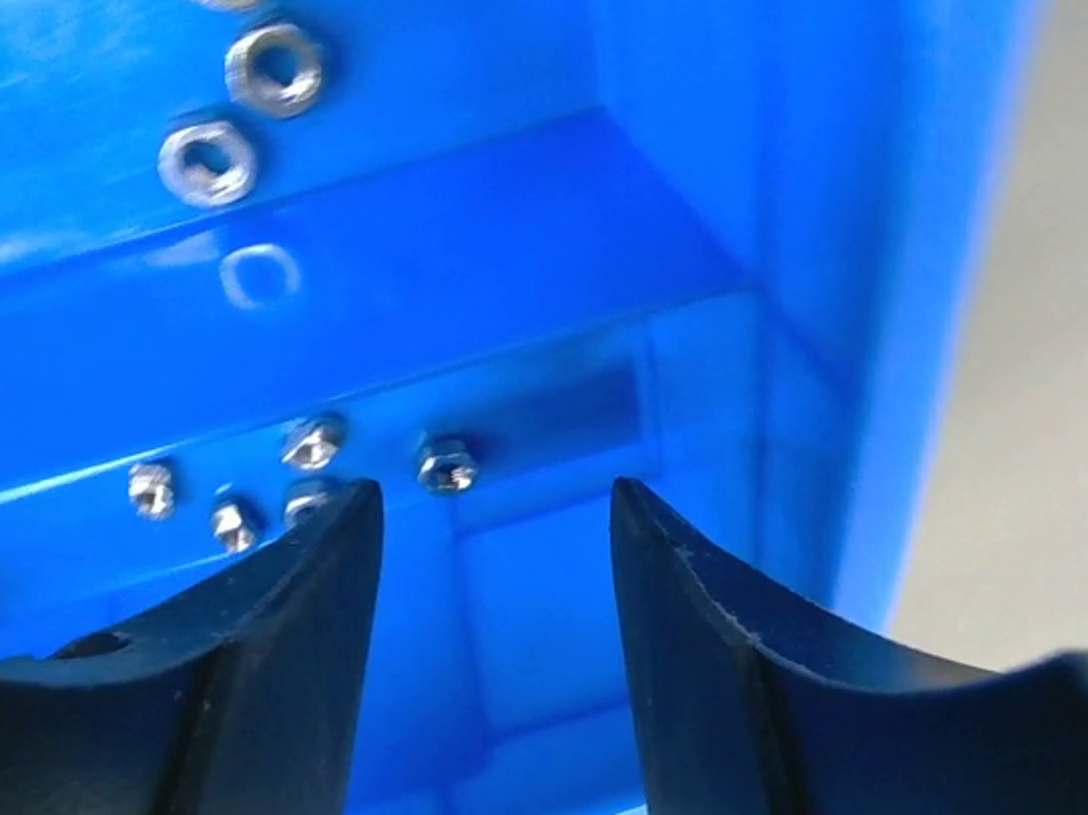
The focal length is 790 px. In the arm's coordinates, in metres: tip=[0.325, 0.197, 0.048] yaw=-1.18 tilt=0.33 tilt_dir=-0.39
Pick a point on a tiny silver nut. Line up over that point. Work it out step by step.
Tiny silver nut: pixel (448, 468)
Going straight down, the gripper lands at: (472, 428)
Gap right in the image ≈ -0.006 m
Gap up in the image ≈ -0.008 m
Image right, in the arm's axes = (cos(yaw), sin(yaw)) = (cos(-1.18), sin(-1.18)) = (0.381, -0.925)
Image up, in the arm's axes = (-sin(yaw), cos(yaw)) = (0.925, 0.381)
Move = gap right * image right + gap up * image up = -0.006 * (0.381, -0.925) + (-0.008) * (0.925, 0.381) = (-0.010, 0.003) m
Target = tip + move = (0.325, 0.197) + (-0.010, 0.003) = (0.315, 0.200) m
Length of the move = sqrt((-0.010)^2 + 0.003^2) = 0.010 m
Lined up to begin with (within 0.02 m)? 0.010 < 0.02, so yes
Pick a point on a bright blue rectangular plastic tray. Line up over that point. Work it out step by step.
Bright blue rectangular plastic tray: pixel (623, 201)
Going straight down, the gripper lands at: (472, 428)
Gap right in the image ≈ 0.025 m
Gap up in the image ≈ 0.052 m
Image right, in the arm's axes = (cos(yaw), sin(yaw)) = (cos(-1.18), sin(-1.18)) = (0.381, -0.925)
Image up, in the arm's axes = (-sin(yaw), cos(yaw)) = (0.925, 0.381)
Move = gap right * image right + gap up * image up = 0.025 * (0.381, -0.925) + 0.052 * (0.925, 0.381) = (0.058, -0.003) m
Target = tip + move = (0.325, 0.197) + (0.058, -0.003) = (0.383, 0.194) m
Length of the move = sqrt(0.058^2 + (-0.003)^2) = 0.058 m
Lined up to begin with (within 0.02 m)? 0.058 >= 0.02, so no
